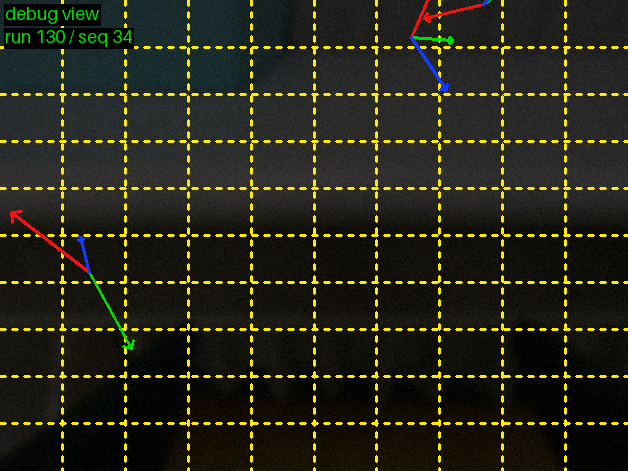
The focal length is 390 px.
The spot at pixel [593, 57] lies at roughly 0.477 metres from the camera.
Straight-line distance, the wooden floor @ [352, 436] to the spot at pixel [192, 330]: 0.834 metres.
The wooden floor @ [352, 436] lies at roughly 0.825 metres from the camera.
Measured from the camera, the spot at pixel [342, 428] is 0.837 metres away.
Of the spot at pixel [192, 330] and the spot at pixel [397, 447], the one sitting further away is the spot at pixel [397, 447].
